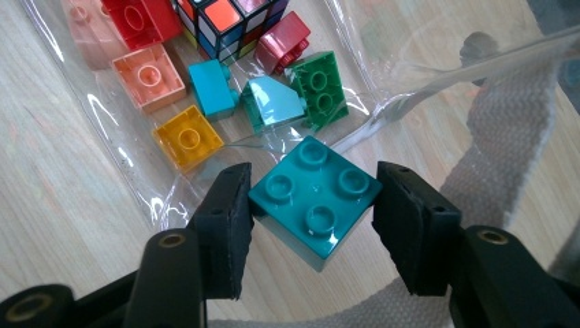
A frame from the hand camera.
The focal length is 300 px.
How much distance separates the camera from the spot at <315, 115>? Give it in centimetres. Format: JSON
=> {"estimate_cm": 21.1}
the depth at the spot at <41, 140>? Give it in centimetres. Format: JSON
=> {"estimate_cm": 18.3}
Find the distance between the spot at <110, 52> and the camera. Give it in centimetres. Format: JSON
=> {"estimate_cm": 18.2}
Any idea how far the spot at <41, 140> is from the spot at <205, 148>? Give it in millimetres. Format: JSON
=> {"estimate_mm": 101}
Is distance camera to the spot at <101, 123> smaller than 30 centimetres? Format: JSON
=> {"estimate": true}
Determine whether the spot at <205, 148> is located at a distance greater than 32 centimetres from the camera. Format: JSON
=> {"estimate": false}
